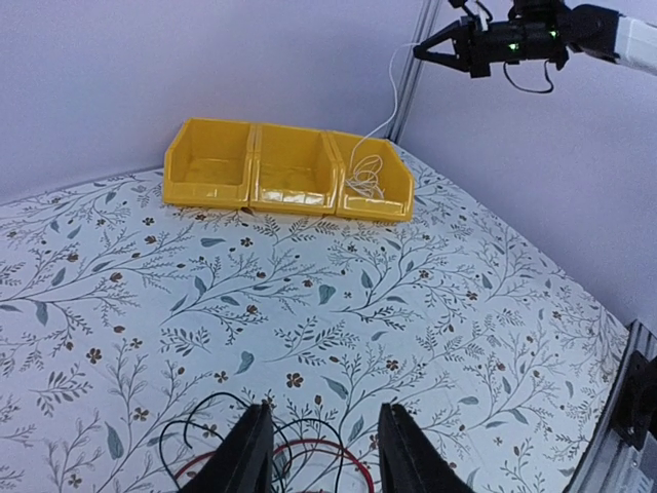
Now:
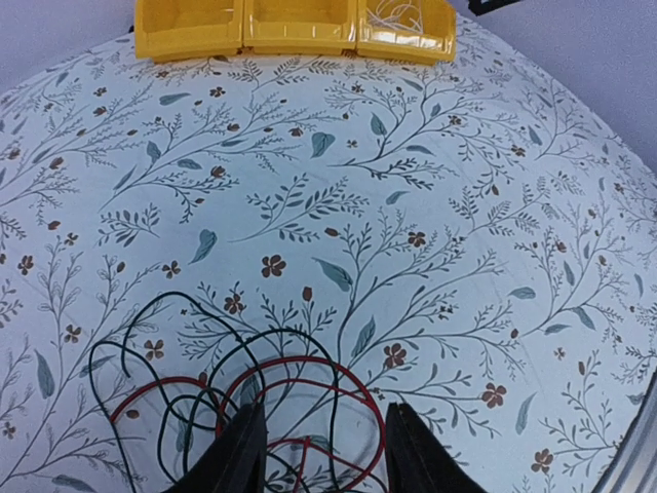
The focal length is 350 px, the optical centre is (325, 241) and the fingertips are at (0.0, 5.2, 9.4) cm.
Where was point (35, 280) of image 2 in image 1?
[104, 370]
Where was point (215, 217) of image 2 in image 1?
[251, 343]
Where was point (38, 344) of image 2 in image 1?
[108, 418]
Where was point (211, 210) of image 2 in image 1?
[249, 337]
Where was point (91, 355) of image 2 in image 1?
[158, 431]
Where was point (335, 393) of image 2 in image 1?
[337, 464]
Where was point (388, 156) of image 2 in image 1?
[373, 305]
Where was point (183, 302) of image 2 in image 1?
[231, 400]
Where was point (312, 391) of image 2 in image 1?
[322, 462]
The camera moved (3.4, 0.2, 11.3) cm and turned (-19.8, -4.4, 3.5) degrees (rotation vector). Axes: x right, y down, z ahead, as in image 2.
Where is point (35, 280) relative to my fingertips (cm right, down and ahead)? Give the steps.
Match in image 1: (104, 370)
Lens distortion: too large to triangulate
Depth by eye ~ 19.6 cm
Right of the camera ~ -21.4 cm
Down from the camera ~ 2.9 cm
From the fingertips = (right, down, depth) - fingertips = (-21.4, 2.9, 19.6) - (0.0, 5.2, 9.4) = (-21.4, -2.3, 10.2) cm
If I closed now, would that point be between the fingertips? no
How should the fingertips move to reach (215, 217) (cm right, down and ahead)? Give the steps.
Match in image 1: (251, 343)
Lens distortion: small
With the camera's turn undone = (251, 343) rotated by (19.8, 4.4, -3.5) degrees = (284, 222)
Shift in x = 284 - 215 = 69 px
Pixels from centre = 284 - 325 = -41 px
Depth = (focal length * move right - pixels from centre * move ahead) / shift = (350 * 3.4 - (-41) * 11.3) / 69 = (1190 - (-463.3)) / 69 = 1653.3 / 69 = 24.0 cm
Right of the camera ~ -7.8 cm
Down from the camera ~ -1.7 cm
From the fingertips = (right, down, depth) - fingertips = (-7.8, -1.7, 24.0) - (0.0, 5.2, 9.4) = (-7.8, -6.9, 14.6) cm
If I closed now, would that point be between the fingertips? no
